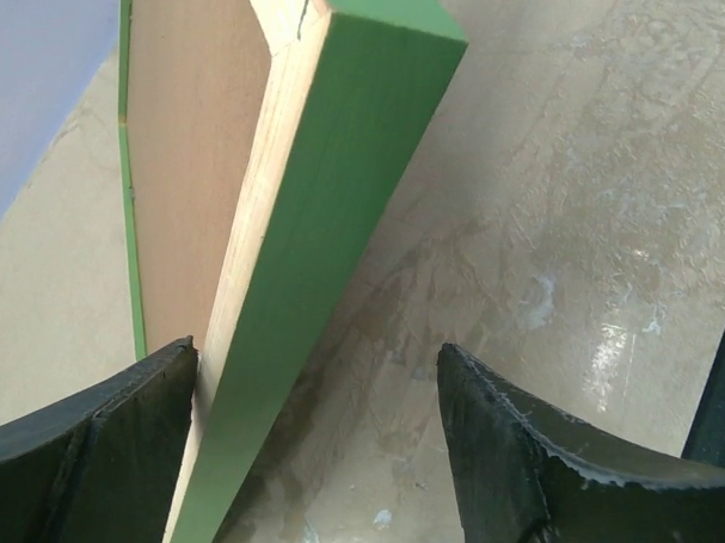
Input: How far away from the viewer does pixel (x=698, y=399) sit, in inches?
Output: Roughly 8.8in.
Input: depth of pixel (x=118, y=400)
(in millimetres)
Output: Roughly 96mm.
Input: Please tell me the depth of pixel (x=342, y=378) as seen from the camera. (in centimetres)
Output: Roughly 30.2cm.
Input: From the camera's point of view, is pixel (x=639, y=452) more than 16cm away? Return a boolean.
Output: False
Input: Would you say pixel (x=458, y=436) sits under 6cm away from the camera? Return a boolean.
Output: False
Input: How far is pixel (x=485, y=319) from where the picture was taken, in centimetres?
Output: Roughly 27.9cm.
